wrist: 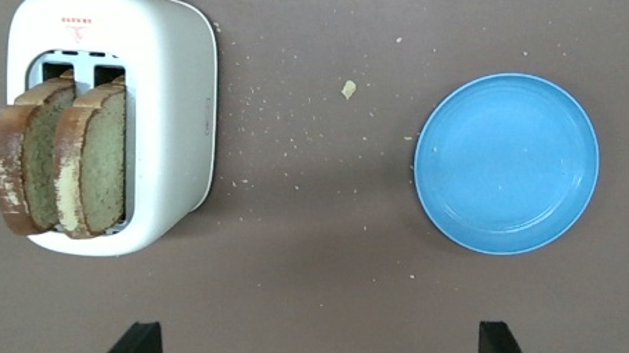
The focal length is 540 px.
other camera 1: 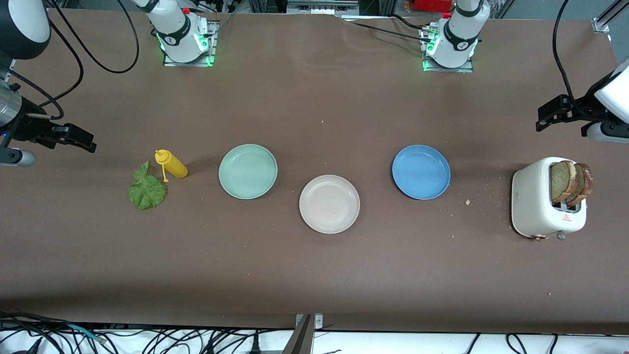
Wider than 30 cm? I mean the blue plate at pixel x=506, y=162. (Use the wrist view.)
No

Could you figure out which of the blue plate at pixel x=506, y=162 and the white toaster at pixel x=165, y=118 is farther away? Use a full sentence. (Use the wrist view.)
Between the blue plate at pixel x=506, y=162 and the white toaster at pixel x=165, y=118, the more distant from the lens is the blue plate.

